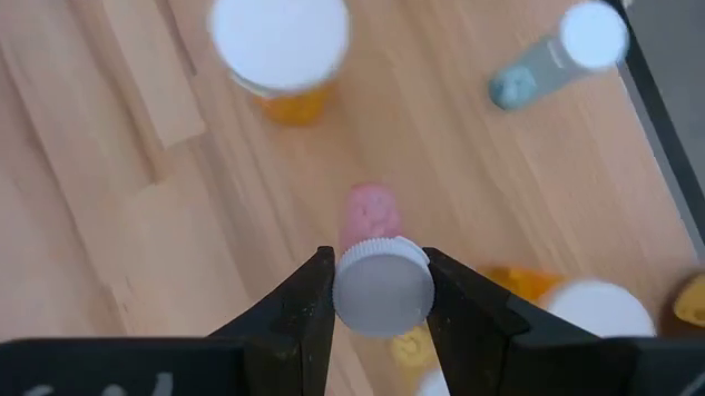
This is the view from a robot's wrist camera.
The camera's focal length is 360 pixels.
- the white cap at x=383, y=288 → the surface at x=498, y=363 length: 0.03 m.
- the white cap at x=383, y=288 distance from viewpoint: 0.09 m.
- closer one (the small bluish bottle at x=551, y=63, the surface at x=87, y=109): The small bluish bottle at x=551, y=63.
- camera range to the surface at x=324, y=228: 0.18 m.
